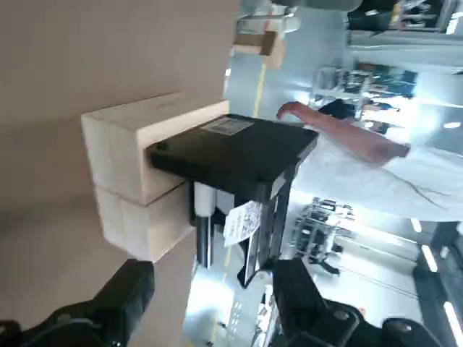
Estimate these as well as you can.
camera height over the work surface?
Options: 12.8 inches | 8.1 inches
12.8 inches
